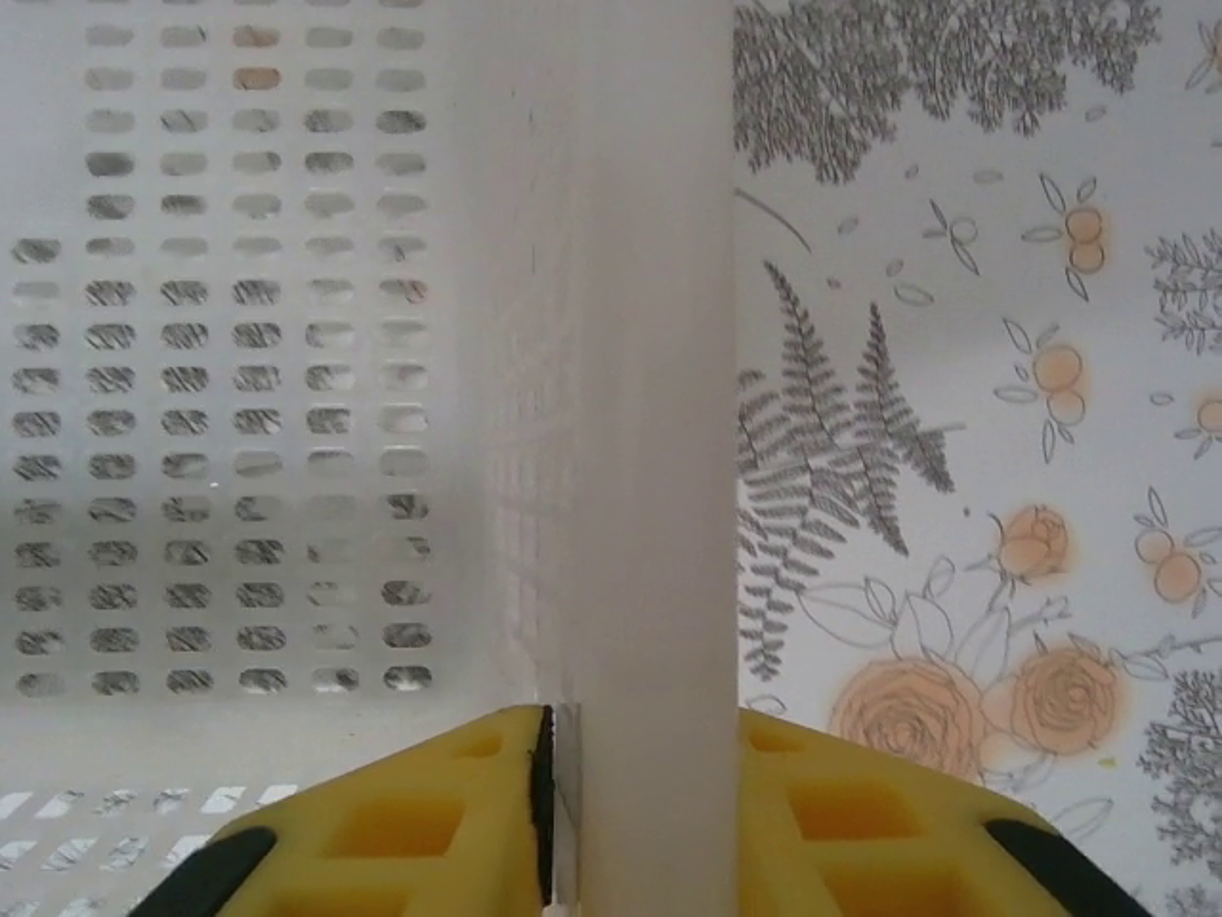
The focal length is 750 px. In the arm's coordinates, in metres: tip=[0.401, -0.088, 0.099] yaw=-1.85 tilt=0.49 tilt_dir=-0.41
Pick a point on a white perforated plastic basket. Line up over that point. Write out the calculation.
White perforated plastic basket: at (367, 323)
Going straight down, the gripper lands at: (626, 742)
Gap right in the image ≈ -0.051 m
Gap up in the image ≈ 0.071 m
Image right, in the arm's axes = (cos(yaw), sin(yaw)) = (cos(-1.85), sin(-1.85)) = (-0.276, -0.961)
Image up, in the arm's axes = (-sin(yaw), cos(yaw)) = (0.961, -0.276)
Move = gap right · image right + gap up · image up = -0.051 · (-0.276, -0.961) + 0.071 · (0.961, -0.276) = (0.082, 0.029) m
Goal = tip + move = (0.401, -0.088) + (0.082, 0.029) = (0.483, -0.059) m
Distance to move = √(0.082² + 0.029²) = 0.087 m
Lined up to begin with (within 0.02 m)? 0.087 ≥ 0.02, so no
